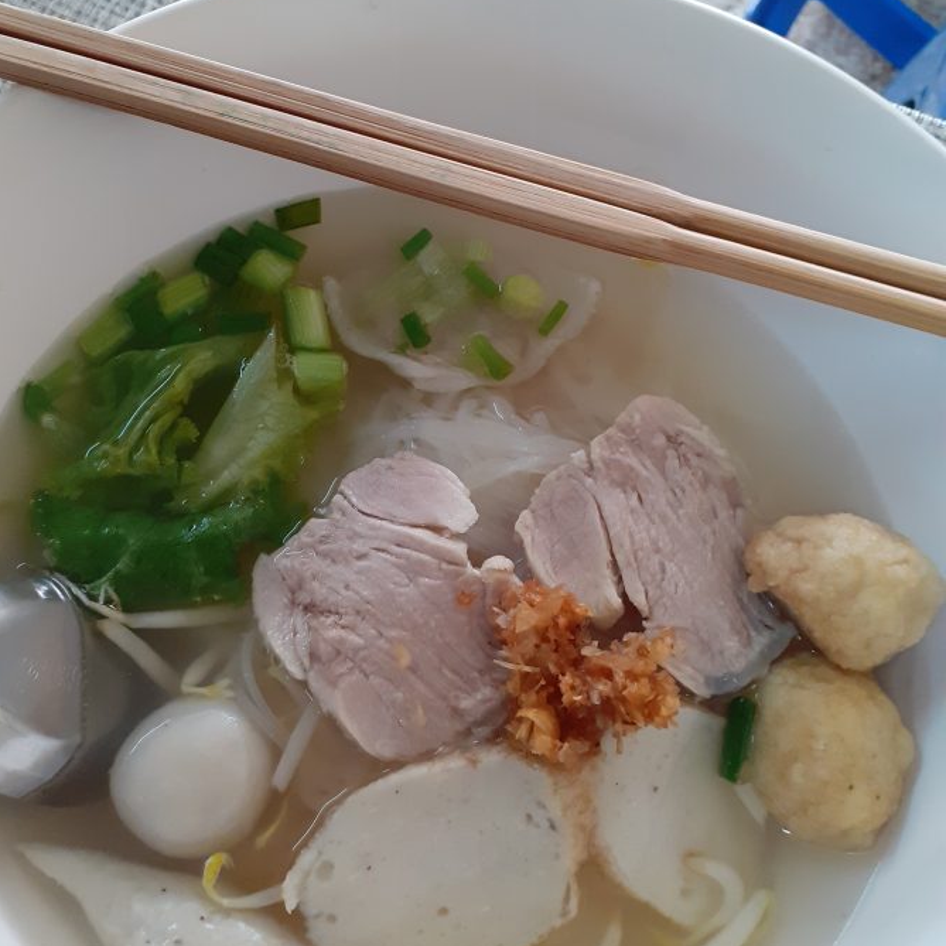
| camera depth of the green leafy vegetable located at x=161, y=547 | 25.2 centimetres |
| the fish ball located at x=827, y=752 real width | 3.0 centimetres |
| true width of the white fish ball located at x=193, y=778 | 2.5 centimetres |
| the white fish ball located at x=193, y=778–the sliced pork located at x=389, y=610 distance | 4.0 centimetres |
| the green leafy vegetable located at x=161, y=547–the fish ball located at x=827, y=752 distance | 10.5 centimetres |
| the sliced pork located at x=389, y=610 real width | 4.0 centimetres |
